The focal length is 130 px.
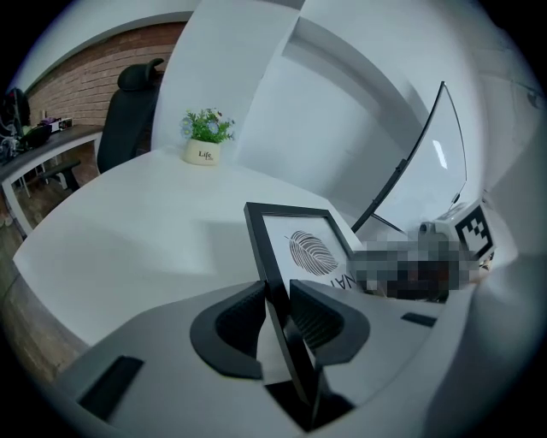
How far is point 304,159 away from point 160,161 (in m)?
0.674

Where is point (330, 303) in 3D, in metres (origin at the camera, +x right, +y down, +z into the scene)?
(0.032, 0.050, 0.064)

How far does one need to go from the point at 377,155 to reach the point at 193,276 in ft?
3.557

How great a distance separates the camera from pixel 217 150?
0.387m

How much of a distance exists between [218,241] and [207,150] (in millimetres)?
326

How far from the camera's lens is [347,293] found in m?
0.073

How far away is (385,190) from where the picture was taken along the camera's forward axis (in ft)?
1.705

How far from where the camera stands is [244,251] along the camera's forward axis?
0.661ft

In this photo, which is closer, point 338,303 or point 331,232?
point 338,303

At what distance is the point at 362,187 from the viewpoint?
2.723ft

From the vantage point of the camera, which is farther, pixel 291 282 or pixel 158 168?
pixel 158 168

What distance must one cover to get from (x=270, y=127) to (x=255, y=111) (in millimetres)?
108

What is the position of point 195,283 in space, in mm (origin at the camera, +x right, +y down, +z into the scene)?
(-97, 80, 132)

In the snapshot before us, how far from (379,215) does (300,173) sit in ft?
1.688

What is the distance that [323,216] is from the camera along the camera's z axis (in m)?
0.197

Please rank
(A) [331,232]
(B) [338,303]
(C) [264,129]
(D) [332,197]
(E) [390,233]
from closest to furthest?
1. (B) [338,303]
2. (A) [331,232]
3. (C) [264,129]
4. (D) [332,197]
5. (E) [390,233]

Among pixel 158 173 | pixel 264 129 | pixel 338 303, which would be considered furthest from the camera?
pixel 264 129

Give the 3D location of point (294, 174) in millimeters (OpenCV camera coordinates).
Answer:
(114, -262, 744)

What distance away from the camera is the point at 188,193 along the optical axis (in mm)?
247

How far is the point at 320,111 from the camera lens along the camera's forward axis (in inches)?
21.28

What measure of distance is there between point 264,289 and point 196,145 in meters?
0.431

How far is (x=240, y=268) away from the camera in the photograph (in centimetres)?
17.5

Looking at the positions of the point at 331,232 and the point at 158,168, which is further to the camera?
the point at 158,168
